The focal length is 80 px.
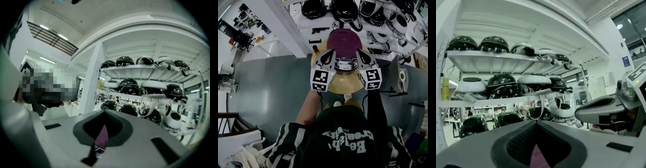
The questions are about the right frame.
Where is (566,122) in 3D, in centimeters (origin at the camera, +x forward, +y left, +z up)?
(97.6, -34.2, -51.1)

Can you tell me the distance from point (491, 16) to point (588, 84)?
4808 mm

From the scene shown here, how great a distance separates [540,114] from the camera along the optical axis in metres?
0.871

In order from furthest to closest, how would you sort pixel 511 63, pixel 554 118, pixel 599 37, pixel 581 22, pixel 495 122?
pixel 599 37 → pixel 581 22 → pixel 554 118 → pixel 511 63 → pixel 495 122

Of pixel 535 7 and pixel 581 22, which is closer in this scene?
pixel 535 7

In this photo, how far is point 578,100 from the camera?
5.118 metres

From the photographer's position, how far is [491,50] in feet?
1.934

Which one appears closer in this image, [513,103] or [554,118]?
[513,103]

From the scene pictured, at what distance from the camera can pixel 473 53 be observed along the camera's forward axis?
516 mm

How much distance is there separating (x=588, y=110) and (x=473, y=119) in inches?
39.58

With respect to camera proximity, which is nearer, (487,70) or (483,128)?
(483,128)

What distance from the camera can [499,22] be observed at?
4.021 ft

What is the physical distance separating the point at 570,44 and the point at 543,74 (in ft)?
5.469

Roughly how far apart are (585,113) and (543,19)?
4.955ft

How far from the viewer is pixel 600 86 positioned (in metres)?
3.509

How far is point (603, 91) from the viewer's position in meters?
3.363

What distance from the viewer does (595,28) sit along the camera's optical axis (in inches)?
132.55

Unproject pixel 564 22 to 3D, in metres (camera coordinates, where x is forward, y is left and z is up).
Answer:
(1.291, -0.467, 1.174)

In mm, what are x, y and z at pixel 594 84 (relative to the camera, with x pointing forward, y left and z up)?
(3780, -2764, -42)

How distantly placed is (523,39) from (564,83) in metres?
1.635

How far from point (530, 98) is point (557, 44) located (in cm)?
225.6

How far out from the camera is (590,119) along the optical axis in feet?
0.469

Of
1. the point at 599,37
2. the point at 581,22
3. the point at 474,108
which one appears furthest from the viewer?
the point at 474,108
